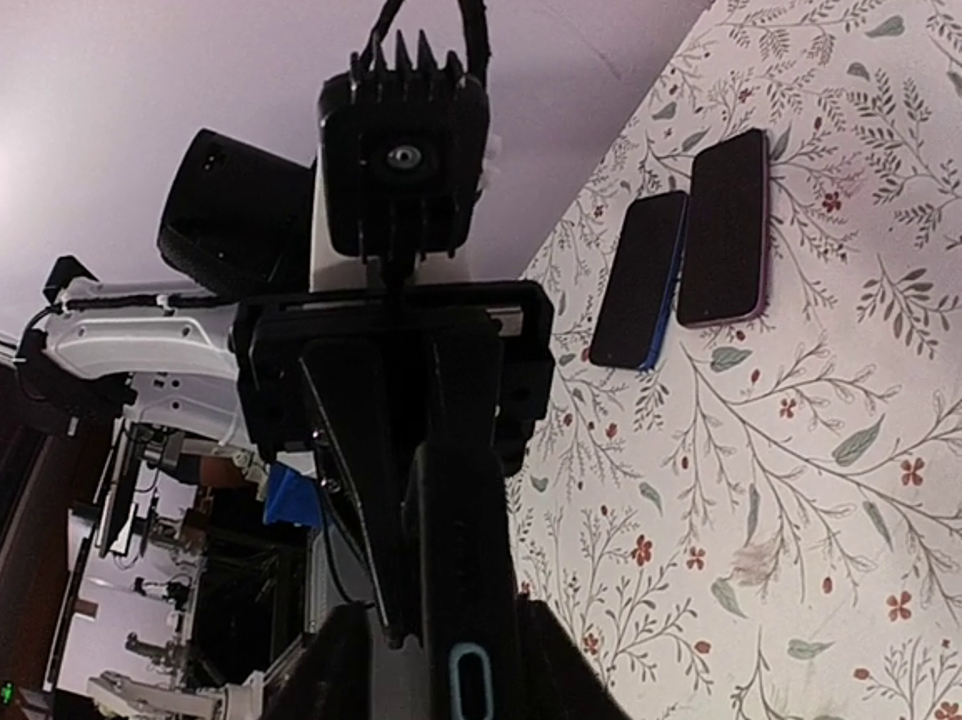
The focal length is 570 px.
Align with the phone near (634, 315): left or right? right
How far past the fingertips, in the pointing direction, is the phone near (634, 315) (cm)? 31.5
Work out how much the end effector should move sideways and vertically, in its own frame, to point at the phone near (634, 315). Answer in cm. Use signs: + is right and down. (15.2, 7.2)
